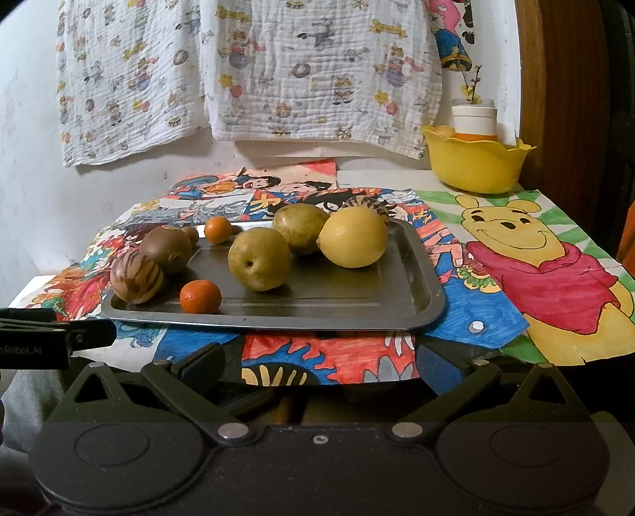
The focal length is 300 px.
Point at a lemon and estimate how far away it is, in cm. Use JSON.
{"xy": [352, 237], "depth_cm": 25.4}
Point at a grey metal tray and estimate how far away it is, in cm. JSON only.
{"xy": [401, 294], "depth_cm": 24.2}
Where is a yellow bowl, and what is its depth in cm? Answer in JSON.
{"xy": [474, 165], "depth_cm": 40.5}
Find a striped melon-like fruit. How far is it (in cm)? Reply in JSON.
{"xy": [136, 278], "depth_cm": 22.7}
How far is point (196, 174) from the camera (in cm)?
63.0
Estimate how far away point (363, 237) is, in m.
0.25
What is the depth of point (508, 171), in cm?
39.4
